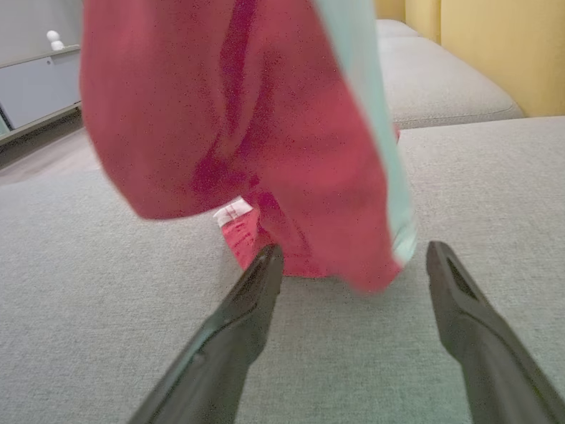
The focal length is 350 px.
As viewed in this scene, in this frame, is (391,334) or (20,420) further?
(20,420)

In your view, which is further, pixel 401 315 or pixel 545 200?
pixel 545 200

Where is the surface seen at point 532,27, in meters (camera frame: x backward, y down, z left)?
(-0.578, -0.341, -0.452)

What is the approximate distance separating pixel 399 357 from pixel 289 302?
0.076 m

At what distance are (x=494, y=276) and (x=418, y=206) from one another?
8.9 centimetres

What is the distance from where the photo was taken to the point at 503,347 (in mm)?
64

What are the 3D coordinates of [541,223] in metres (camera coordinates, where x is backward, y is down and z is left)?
(-0.221, 0.008, -0.182)

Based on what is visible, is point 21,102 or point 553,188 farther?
point 21,102

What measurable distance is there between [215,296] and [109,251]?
12.6cm

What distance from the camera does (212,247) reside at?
0.930 ft

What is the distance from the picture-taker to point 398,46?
1.156 m

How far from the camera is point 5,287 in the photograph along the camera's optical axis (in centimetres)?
31.1

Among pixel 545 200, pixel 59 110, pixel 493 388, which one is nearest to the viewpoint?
pixel 493 388

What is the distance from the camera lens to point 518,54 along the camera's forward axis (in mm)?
639

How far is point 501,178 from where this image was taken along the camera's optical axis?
28.0 cm

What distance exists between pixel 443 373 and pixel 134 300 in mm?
203

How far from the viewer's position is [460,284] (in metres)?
0.085

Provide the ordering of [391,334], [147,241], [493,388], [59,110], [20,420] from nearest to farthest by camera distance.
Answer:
[493,388]
[391,334]
[20,420]
[147,241]
[59,110]

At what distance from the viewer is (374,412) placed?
0.512ft

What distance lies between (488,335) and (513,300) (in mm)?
144

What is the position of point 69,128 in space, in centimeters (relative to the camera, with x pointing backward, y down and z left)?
(-279.7, -58.6, 148.5)

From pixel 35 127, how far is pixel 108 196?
242.4 cm

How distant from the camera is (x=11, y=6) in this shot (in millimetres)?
2678
